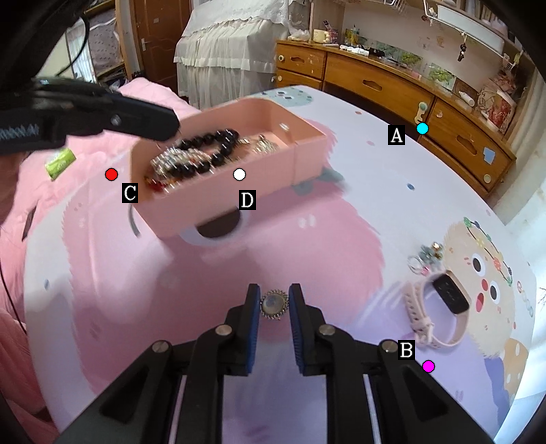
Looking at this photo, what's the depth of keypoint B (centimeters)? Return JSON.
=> {"answer_cm": 10.6}
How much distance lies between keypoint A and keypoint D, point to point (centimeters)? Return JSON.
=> {"answer_cm": 76.2}
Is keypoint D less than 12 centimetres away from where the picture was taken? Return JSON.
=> {"answer": false}
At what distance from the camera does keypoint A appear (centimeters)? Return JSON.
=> {"answer_cm": 54.1}
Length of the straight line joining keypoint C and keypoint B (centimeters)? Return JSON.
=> {"answer_cm": 42.4}
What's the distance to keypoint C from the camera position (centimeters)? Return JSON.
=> {"answer_cm": 22.5}
